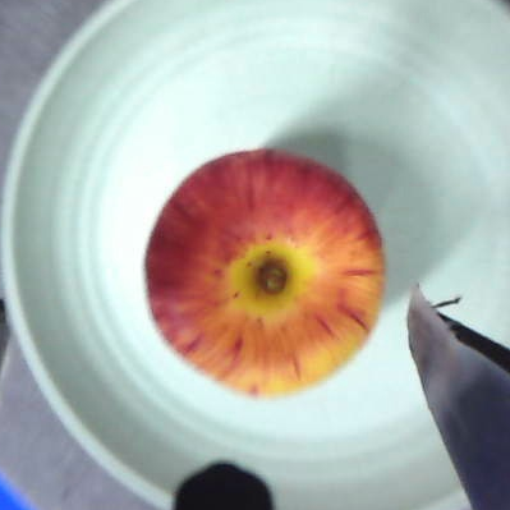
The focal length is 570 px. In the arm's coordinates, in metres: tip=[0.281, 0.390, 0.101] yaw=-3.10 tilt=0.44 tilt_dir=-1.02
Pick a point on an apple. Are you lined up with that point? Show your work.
Apple: at (265, 271)
Where the gripper would land: (231, 302)
Gap right in the picture ≈ 0.009 m
Gap up in the picture ≈ 0.009 m
Picture right, in the arm's axes = (cos(yaw), sin(yaw)) = (cos(-3.10), sin(-3.10)) = (-0.999, -0.042)
Picture up, in the arm's axes = (-sin(yaw), cos(yaw)) = (0.042, -0.999)
Move = gap right × picture right + gap up × picture up = 0.009 × (-0.999, -0.042) + 0.009 × (0.042, -0.999) = (-0.009, -0.009) m
Goal = tip + move = (0.281, 0.390) + (-0.009, -0.009) = (0.272, 0.381) m
Distance to move = √((-0.009)² + (-0.009)²) = 0.013 m
Lined up (within 0.02 m)? 0.013 < 0.02, so yes
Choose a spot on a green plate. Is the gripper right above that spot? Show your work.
Green plate: at (116, 92)
Where the gripper would land: (231, 302)
Gap right in the picture ≈ -0.053 m
Gap up in the picture ≈ 0.067 m
Picture right, in the arm's axes = (cos(yaw), sin(yaw)) = (cos(-3.10), sin(-3.10)) = (-0.999, -0.042)
Picture up, in the arm's axes = (-sin(yaw), cos(yaw)) = (0.042, -0.999)
Move = gap right × picture right + gap up × picture up = -0.053 × (-0.999, -0.042) + 0.067 × (0.042, -0.999) = (0.056, -0.065) m
Goal = tip + move = (0.281, 0.390) + (0.056, -0.065) = (0.337, 0.325) m
Distance to move = √(0.056² + (-0.065)²) = 0.086 m
Lined up (within 0.02 m)? 0.086 ≥ 0.02, so no
